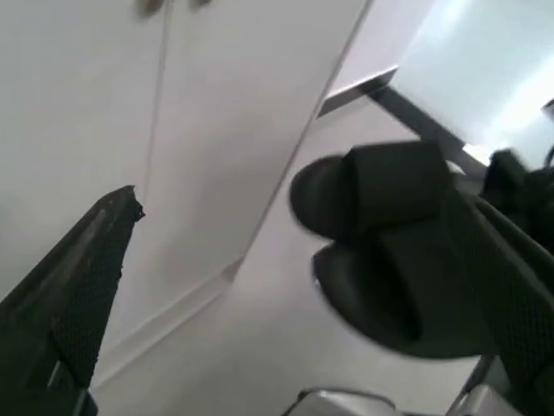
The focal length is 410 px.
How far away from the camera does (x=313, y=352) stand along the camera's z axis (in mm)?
841

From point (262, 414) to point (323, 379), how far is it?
14.8cm

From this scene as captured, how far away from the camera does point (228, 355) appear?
2.565 ft

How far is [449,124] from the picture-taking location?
167.6 cm

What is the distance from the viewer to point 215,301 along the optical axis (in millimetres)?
826

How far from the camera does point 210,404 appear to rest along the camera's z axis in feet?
2.339

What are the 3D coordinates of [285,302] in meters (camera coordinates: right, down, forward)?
(0.016, 0.211, 0.899)

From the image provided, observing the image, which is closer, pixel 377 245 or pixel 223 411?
pixel 377 245

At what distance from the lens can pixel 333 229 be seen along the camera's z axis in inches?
13.22

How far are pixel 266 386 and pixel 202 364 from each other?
0.427 ft

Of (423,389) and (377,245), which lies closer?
(377,245)

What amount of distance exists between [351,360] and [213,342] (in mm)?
295

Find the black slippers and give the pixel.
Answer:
(398, 260)

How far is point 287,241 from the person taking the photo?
3.264 ft

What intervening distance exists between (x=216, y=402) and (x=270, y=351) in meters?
0.148

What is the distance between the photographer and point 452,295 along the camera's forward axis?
0.298 m

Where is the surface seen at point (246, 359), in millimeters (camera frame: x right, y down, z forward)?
(-61, 297, 790)
